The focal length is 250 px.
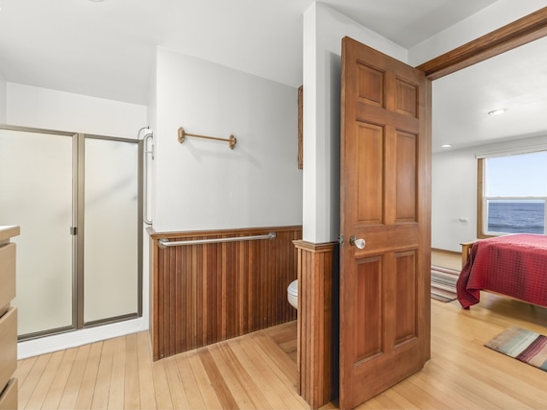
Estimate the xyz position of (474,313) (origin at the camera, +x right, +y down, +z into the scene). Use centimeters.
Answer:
(211, 114, 276)

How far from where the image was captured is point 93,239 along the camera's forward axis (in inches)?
90.1

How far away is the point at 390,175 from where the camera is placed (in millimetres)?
1546

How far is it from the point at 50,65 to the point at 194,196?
1.57m

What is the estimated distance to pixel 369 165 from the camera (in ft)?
4.80

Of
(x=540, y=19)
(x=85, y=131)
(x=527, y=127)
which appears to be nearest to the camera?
(x=540, y=19)

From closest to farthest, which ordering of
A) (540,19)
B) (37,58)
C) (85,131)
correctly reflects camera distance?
(540,19)
(37,58)
(85,131)

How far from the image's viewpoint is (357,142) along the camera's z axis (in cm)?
141

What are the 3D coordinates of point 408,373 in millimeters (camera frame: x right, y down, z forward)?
(868, 1089, 1681)

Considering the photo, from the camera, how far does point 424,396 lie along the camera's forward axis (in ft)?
5.06

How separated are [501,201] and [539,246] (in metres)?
3.18

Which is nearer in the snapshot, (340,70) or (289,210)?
(340,70)

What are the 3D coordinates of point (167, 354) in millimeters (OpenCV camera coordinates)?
(-796, 1125, 1882)

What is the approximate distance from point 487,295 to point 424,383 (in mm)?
2378

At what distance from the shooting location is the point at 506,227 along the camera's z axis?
17.0ft

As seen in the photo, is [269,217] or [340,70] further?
[269,217]

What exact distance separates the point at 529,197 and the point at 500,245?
313cm

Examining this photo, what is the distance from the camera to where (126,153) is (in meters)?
2.45

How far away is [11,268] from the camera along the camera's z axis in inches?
33.1

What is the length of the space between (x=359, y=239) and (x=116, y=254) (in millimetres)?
2230

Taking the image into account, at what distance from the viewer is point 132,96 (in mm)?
2524

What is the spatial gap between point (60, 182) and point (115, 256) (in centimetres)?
81
